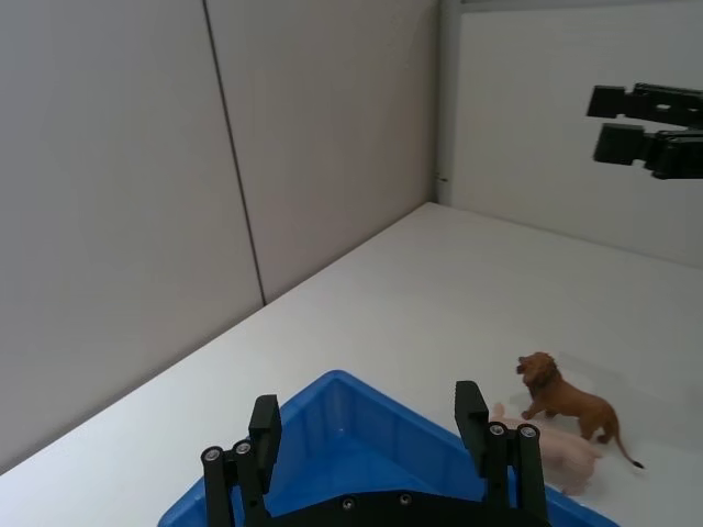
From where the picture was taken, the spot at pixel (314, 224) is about 24.0 in away.
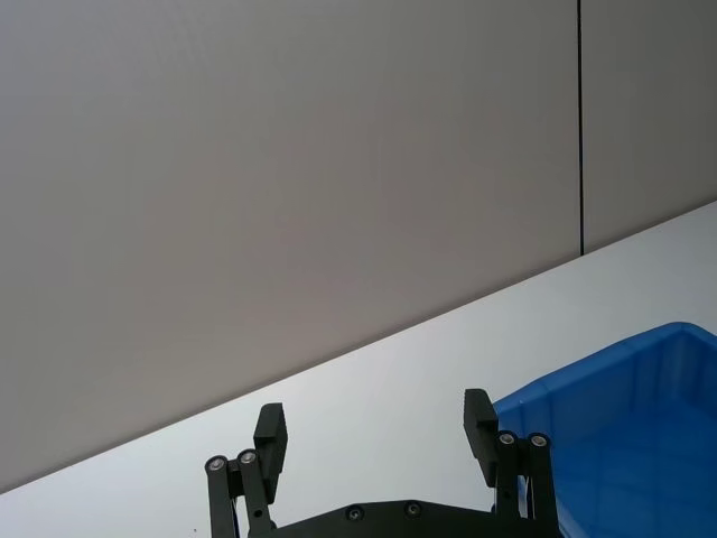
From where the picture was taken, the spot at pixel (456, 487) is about 12.9 in away.
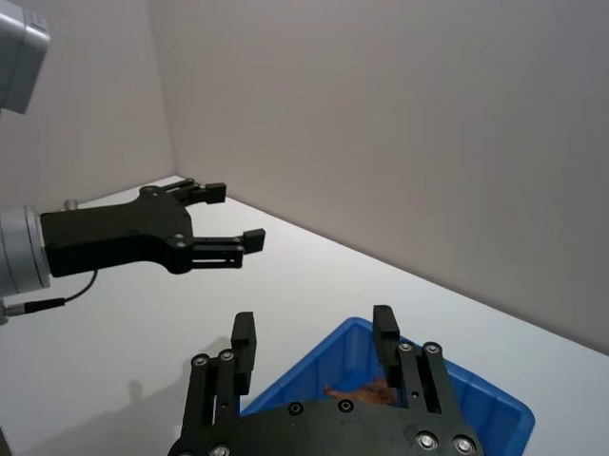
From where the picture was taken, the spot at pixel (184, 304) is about 20.3 in away.
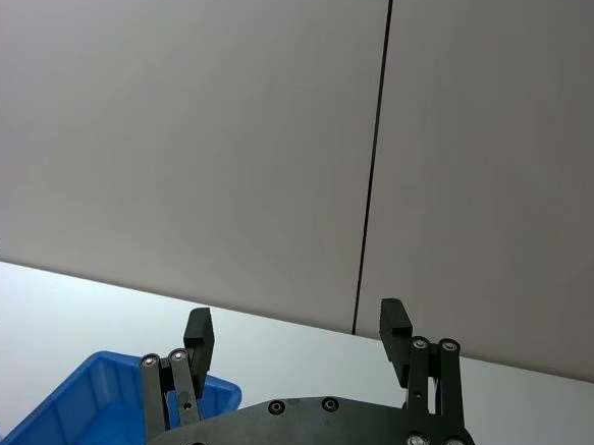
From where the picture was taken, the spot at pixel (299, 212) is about 21.0 in away.
